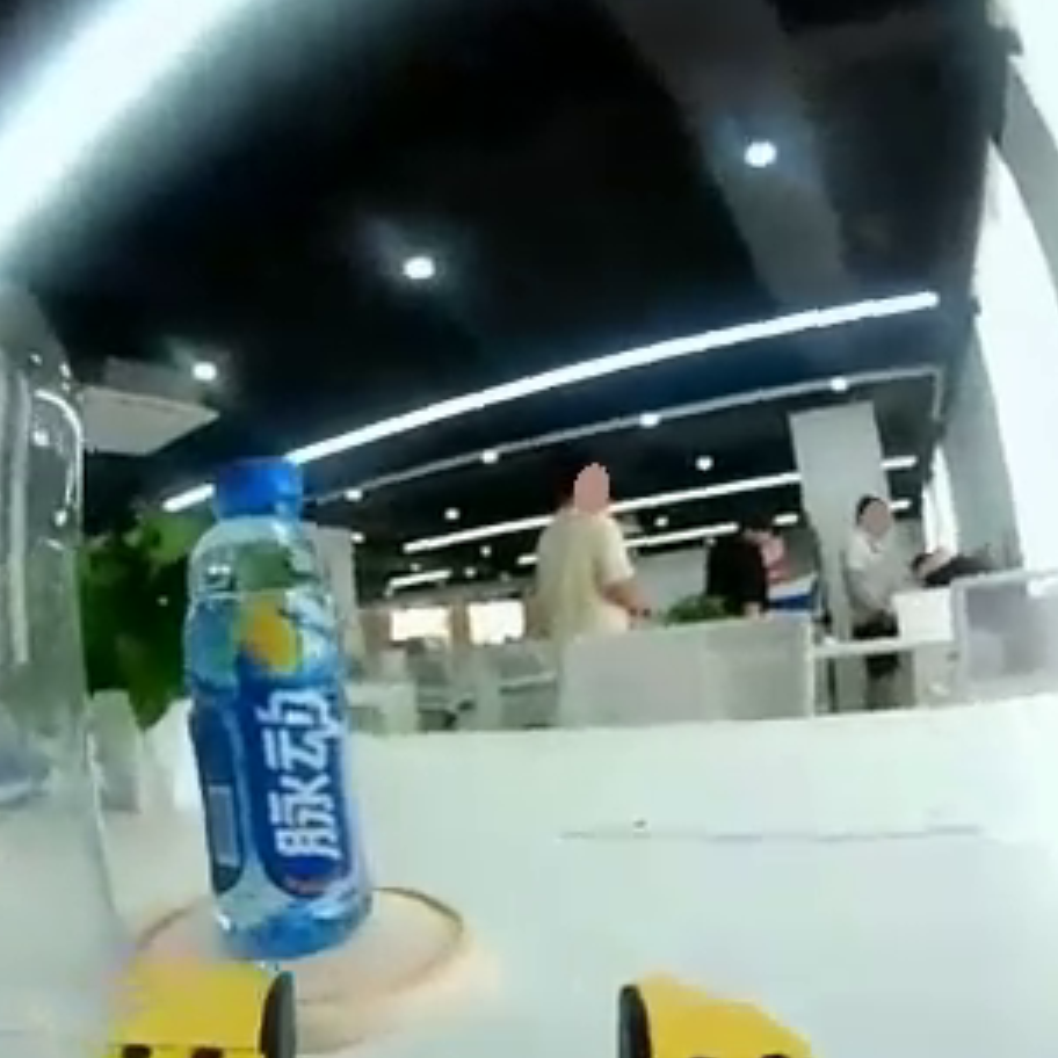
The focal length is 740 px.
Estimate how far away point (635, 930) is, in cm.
30.8
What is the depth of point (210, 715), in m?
0.283
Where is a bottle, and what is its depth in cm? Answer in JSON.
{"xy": [269, 715], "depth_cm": 27.6}
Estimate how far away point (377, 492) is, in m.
5.411
